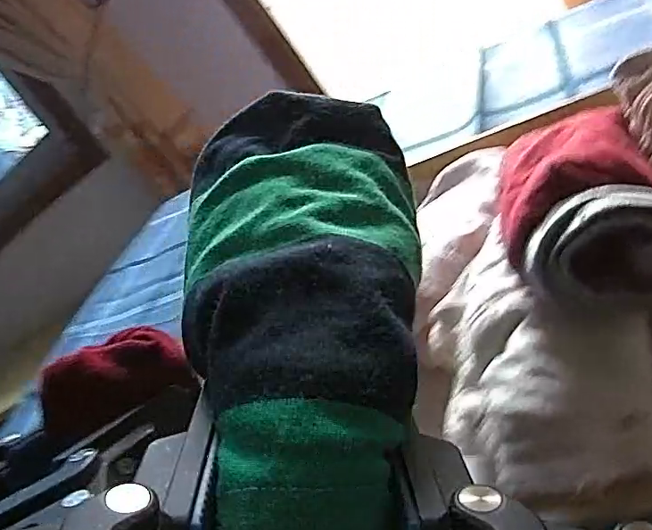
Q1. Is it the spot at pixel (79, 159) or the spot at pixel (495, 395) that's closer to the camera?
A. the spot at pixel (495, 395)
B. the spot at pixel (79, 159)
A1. A. the spot at pixel (495, 395)

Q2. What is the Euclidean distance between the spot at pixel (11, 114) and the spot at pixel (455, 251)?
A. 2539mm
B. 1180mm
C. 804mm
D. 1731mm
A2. D. 1731mm

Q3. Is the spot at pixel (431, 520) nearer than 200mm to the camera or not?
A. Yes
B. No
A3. A. Yes

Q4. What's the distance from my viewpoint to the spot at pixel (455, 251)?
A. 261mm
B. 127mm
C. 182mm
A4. A. 261mm

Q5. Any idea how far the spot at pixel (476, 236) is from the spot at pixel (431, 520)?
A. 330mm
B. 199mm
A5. B. 199mm

